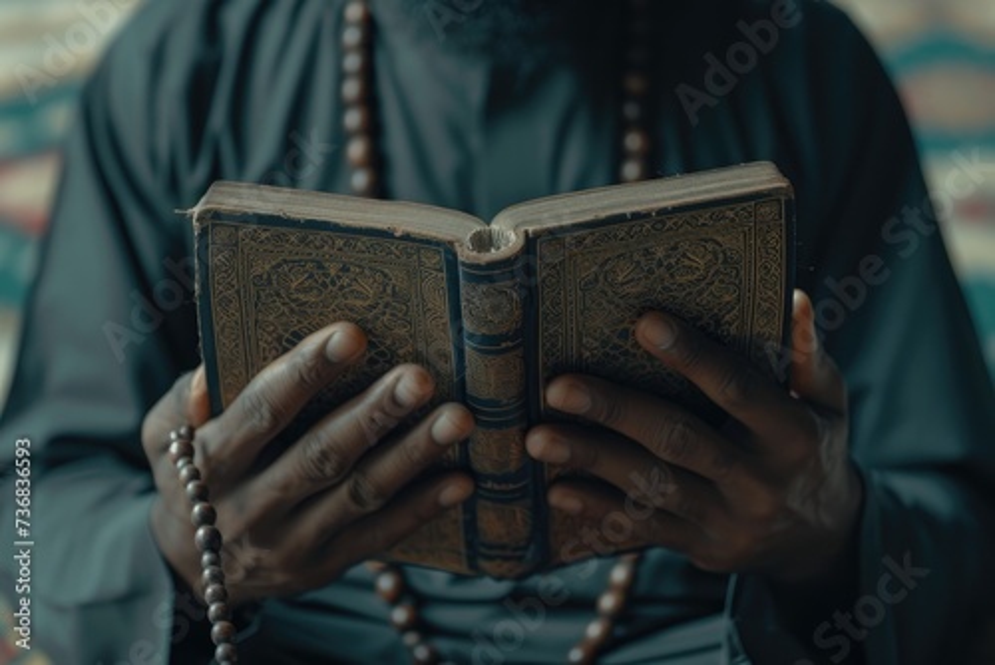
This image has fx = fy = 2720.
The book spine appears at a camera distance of 1.14 metres.
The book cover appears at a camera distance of 1.10 metres.
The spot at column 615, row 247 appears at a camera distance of 1.11 metres.
